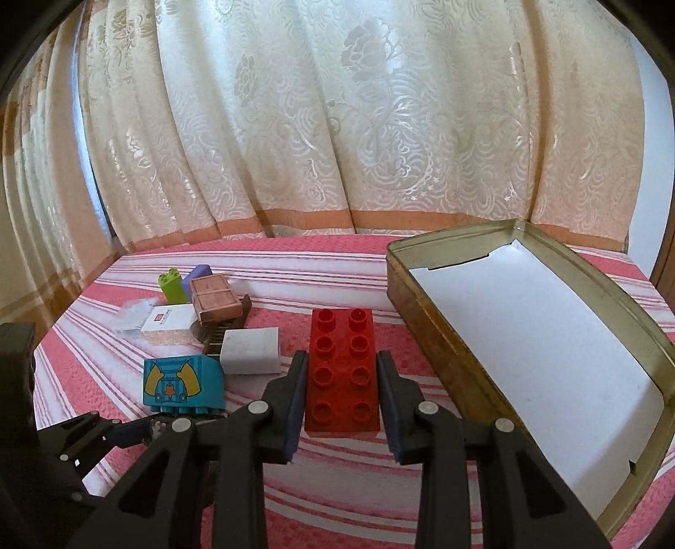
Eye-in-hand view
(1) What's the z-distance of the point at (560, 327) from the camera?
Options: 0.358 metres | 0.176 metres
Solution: 0.176 metres
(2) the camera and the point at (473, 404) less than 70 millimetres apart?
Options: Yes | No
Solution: No
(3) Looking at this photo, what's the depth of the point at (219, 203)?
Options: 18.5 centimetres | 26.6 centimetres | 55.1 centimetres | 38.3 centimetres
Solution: 38.3 centimetres
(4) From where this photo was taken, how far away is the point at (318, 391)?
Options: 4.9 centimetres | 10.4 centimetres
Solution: 10.4 centimetres
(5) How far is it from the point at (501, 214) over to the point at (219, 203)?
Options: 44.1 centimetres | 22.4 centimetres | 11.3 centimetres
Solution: 44.1 centimetres
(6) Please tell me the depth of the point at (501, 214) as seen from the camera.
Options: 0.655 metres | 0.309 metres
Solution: 0.309 metres
